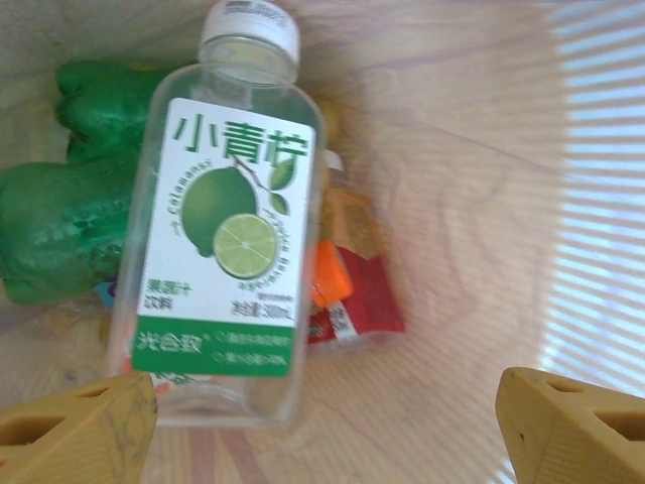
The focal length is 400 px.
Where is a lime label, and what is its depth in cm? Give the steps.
Pixel: (227, 232)
Endpoints: (211, 374), (251, 113)
Size in pixels = √((251 - 211)² + (374 - 113)²) = 264 px
Real size ≈ 9.0 cm
Distance from the camera = focal length · real size / size in pixels = 400 · 9.0 / 264 = 13.6 cm
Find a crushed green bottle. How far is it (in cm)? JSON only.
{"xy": [60, 202], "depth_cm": 17.0}
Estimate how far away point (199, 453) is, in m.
0.211
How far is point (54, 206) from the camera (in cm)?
16.9
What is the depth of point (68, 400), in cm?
7.6
